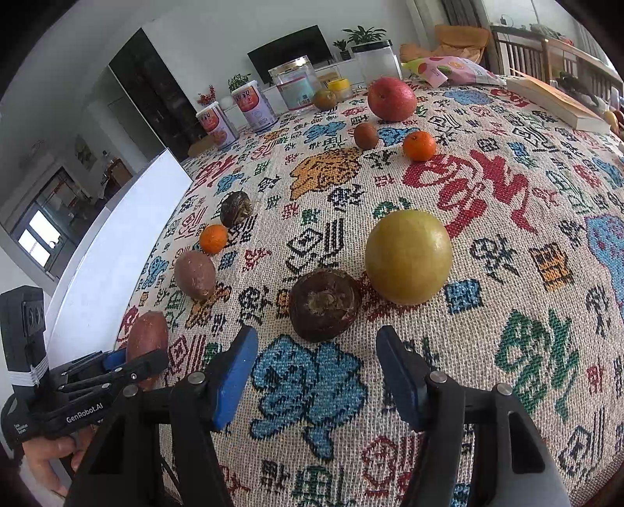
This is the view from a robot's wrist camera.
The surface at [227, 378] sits 7 cm from the camera.
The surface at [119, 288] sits 26 cm from the camera.
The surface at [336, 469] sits 9 cm from the camera.
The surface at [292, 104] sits 43 cm from the camera.
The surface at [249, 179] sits 33 cm from the camera.
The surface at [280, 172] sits 30 cm from the camera.
